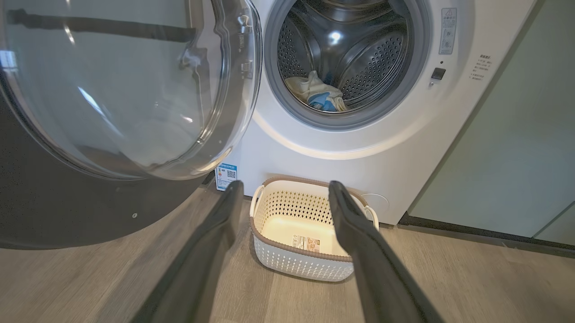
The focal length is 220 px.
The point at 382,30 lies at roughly 68.8 centimetres from the camera.
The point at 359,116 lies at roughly 53.0 centimetres from the camera.
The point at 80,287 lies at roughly 49.4 centimetres from the camera.
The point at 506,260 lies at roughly 67.1 centimetres from the camera.
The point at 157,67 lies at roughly 26.4 centimetres from the camera.
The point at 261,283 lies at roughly 53.9 centimetres from the camera.
